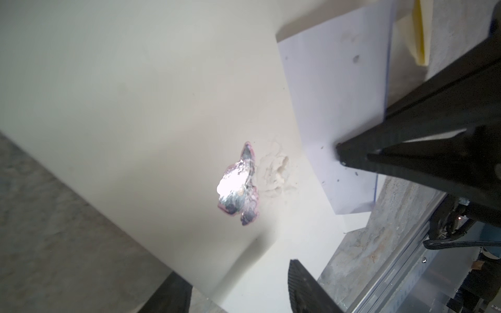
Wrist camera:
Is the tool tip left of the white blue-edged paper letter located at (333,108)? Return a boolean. True
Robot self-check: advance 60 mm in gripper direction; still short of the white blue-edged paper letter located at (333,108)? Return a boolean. False
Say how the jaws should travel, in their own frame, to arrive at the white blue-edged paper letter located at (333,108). Right 52 mm, up 71 mm and forward 38 mm
